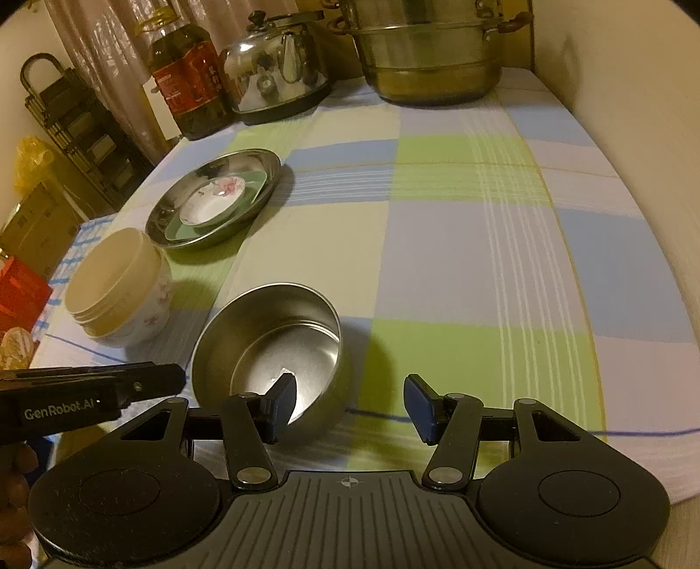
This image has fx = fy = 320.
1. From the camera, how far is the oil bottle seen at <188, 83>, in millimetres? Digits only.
530
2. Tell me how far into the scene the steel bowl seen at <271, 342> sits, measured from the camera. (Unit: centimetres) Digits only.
23
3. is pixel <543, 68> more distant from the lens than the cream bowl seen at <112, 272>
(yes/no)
Yes
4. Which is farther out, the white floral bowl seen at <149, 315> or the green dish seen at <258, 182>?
green dish
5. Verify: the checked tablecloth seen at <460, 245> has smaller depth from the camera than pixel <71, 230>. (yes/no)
Yes
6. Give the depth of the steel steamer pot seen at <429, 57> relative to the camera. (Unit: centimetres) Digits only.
38
